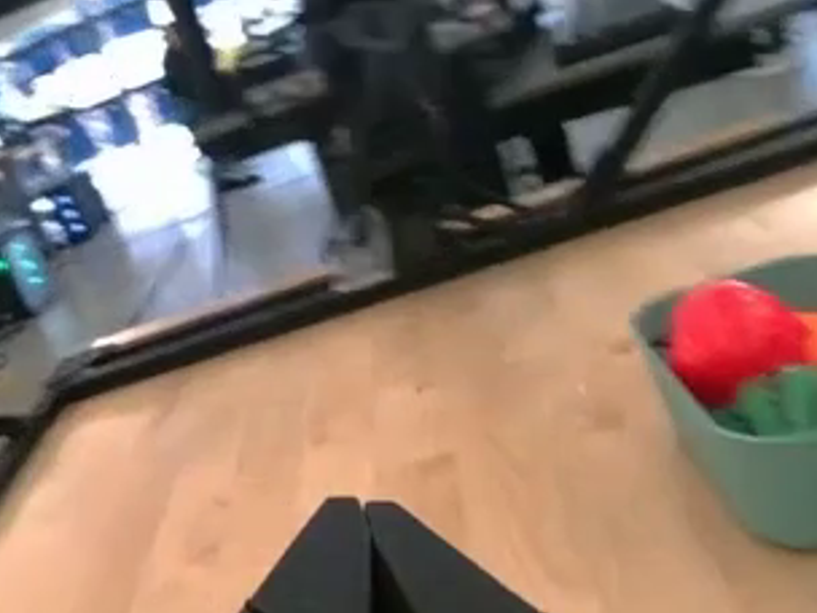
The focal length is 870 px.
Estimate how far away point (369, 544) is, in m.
0.091
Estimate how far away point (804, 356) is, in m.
0.368
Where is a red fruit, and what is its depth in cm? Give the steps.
Pixel: (735, 332)
Edges: (672, 367), (782, 306)
Apparent span = sqrt((782 - 672)^2 + (367 - 306)^2) = 126 px
Real span: about 5.2 cm
Depth = focal length * real span / apparent span = 870 * 5.2 / 126 = 35.9 cm
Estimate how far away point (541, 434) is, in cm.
48.7
